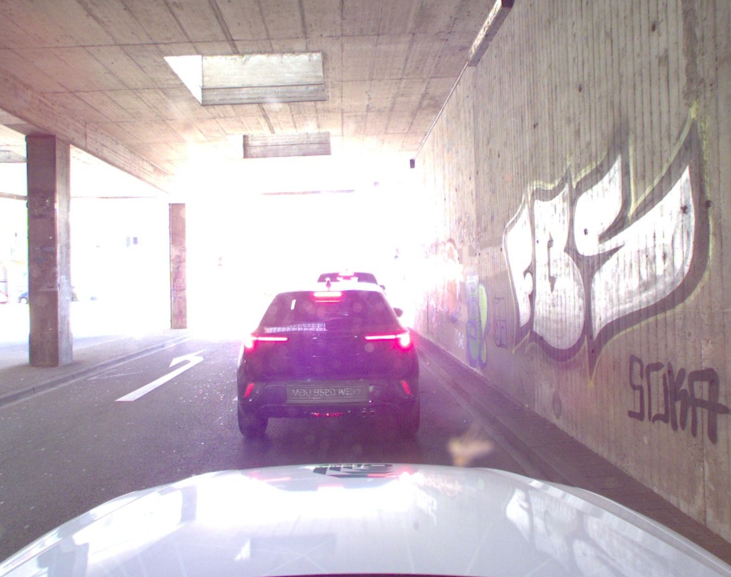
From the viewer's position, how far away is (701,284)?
287 centimetres

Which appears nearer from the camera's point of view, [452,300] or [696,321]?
[696,321]

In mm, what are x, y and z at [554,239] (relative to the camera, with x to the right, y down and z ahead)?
(1817, -473, 4763)

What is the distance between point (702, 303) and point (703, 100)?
1144 millimetres

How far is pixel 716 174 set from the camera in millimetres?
2727

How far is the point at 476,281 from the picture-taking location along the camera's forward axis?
759 cm

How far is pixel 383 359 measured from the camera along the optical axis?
14.7 ft

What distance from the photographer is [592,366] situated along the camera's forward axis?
13.6ft

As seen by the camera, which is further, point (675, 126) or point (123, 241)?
point (123, 241)

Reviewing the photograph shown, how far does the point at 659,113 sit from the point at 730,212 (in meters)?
0.89

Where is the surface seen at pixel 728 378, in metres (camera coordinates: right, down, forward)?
(1.95, 0.48, 2.71)

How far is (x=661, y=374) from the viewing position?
127 inches

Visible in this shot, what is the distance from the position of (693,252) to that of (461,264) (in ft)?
18.3

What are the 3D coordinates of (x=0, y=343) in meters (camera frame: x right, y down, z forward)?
(-10.55, 1.56, 13.58)

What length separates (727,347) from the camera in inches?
106

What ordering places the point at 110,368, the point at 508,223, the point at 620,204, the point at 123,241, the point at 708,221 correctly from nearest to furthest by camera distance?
the point at 708,221 → the point at 620,204 → the point at 508,223 → the point at 110,368 → the point at 123,241

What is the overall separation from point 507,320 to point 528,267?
0.96 m

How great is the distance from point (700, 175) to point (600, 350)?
159 centimetres

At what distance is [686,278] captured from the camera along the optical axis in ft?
9.80

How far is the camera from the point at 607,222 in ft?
12.7

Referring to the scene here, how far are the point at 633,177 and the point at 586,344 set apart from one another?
1453 mm

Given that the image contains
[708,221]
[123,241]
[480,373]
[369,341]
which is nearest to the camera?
[708,221]

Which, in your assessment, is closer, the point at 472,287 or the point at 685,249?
the point at 685,249
